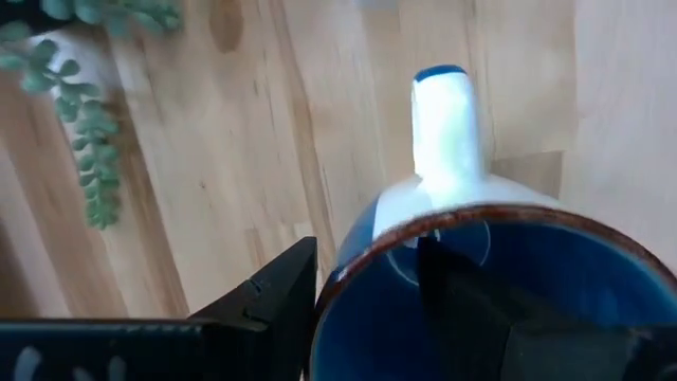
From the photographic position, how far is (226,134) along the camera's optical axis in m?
0.176

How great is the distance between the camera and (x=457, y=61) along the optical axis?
0.499 feet

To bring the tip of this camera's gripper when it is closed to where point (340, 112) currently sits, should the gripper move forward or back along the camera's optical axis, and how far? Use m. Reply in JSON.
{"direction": "forward", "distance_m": 0.056}

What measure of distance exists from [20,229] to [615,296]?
29.7 cm

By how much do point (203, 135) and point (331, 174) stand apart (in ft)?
0.230

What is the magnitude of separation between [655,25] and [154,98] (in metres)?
0.229

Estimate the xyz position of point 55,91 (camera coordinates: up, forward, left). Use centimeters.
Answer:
(5.5, 18.4, 15.5)

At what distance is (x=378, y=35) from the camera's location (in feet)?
0.506

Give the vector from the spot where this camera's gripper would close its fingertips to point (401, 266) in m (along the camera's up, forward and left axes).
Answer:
(-0.015, 0.052, -0.018)

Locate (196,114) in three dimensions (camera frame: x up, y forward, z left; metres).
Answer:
(0.041, 0.176, 0.075)

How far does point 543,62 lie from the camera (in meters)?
0.147

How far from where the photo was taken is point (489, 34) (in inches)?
5.81

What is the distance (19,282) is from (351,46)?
0.842 ft

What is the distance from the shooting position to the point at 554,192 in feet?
0.521

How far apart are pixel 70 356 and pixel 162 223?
17.6 centimetres

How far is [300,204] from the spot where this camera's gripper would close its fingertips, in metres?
0.077

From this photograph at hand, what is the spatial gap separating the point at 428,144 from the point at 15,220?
257mm

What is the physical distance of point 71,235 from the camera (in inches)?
8.12

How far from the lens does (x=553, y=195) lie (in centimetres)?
15.9

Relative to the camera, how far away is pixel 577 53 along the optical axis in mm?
144

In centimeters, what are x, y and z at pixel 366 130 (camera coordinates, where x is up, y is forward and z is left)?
(3.0, 16.5, -1.2)

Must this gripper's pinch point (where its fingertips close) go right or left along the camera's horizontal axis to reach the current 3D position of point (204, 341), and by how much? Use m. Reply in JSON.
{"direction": "left", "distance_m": 0.024}

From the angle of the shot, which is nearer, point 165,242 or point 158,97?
point 158,97

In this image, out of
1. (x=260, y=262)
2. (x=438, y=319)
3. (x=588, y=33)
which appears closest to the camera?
(x=438, y=319)

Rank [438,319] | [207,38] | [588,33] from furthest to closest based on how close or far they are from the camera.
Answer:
[207,38] → [588,33] → [438,319]

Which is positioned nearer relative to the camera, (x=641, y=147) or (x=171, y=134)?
(x=641, y=147)
